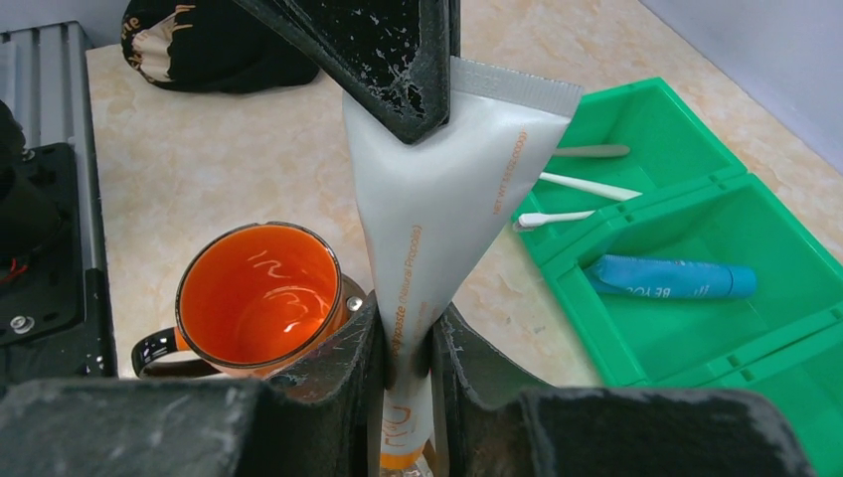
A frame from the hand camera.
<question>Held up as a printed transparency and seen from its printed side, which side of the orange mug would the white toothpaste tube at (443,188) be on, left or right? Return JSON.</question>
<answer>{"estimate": "right"}</answer>
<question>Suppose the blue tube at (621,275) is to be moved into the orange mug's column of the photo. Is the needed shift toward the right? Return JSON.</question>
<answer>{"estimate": "no"}</answer>
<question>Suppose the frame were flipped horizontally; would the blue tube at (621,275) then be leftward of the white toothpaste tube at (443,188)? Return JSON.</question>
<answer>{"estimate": "yes"}</answer>
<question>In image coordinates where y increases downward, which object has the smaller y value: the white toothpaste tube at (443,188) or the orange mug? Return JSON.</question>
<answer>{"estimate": "the white toothpaste tube"}</answer>
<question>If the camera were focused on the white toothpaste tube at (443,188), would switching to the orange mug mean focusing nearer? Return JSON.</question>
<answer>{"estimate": "no"}</answer>
